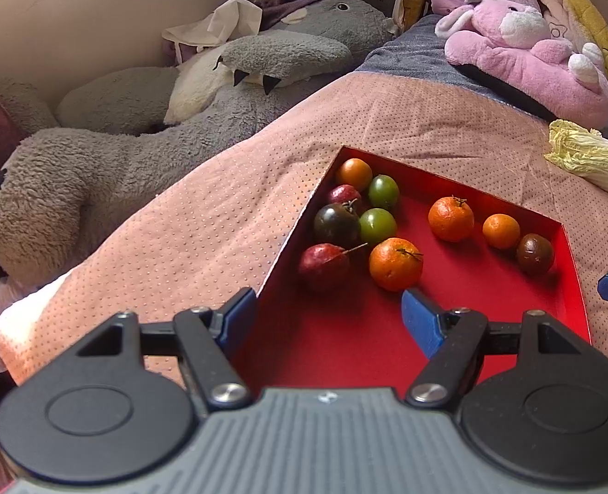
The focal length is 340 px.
Please determine whether the spot at pixel x=232, y=252 is closer to the camera than the Chinese cabbage at pixel x=600, y=164. Answer yes or no.
Answer:
Yes.
Distance, the dark tomato at pixel x=335, y=222 to the red tray at pixel x=347, y=342 (cm)? Just the number.
Answer:
8.1
From where the camera sits, does the pink plush toy at pixel x=527, y=61 lie nearer than the red tray at pixel x=347, y=342? Answer yes or no.
Answer:
No.
